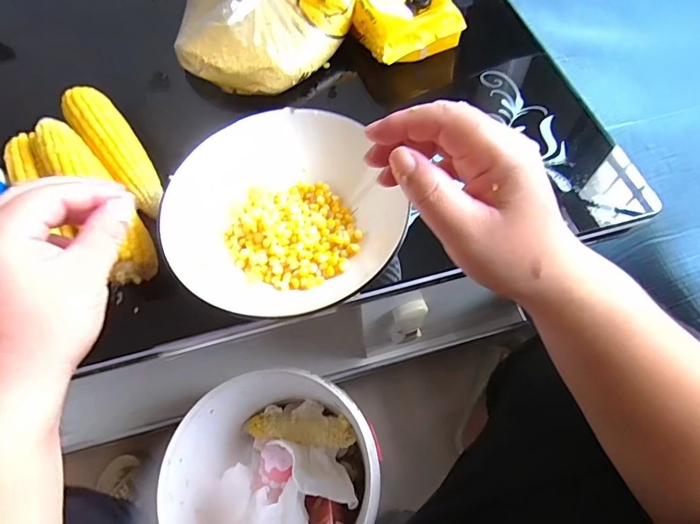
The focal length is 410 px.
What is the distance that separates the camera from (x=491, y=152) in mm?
188

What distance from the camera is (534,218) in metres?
0.192

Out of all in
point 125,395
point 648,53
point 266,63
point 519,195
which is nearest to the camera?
point 519,195

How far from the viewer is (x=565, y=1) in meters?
0.636

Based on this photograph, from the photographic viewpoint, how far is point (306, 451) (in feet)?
2.086

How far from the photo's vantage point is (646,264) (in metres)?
0.454

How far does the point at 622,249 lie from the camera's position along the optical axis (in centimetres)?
46.8

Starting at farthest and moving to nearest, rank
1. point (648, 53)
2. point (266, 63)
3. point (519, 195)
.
point (648, 53), point (266, 63), point (519, 195)

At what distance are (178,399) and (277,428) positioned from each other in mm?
253

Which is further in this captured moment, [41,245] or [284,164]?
[284,164]

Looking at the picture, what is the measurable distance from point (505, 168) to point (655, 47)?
56.9cm

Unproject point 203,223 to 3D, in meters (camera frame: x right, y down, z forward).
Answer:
(-0.124, -0.032, 0.350)

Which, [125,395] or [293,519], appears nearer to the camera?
[293,519]

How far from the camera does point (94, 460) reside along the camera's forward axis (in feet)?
2.243

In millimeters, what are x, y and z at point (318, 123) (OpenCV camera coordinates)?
(-28, -124, 370)

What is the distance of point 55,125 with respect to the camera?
397 millimetres

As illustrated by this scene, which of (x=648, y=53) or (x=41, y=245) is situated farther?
(x=648, y=53)

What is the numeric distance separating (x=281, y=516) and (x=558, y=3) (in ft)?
2.860

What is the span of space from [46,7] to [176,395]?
1.808 metres

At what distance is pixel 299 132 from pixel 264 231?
0.098 meters

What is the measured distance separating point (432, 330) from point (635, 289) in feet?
1.587

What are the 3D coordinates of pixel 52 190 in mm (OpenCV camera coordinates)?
(-154, -37, 215)

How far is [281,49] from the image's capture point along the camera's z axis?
45.5cm
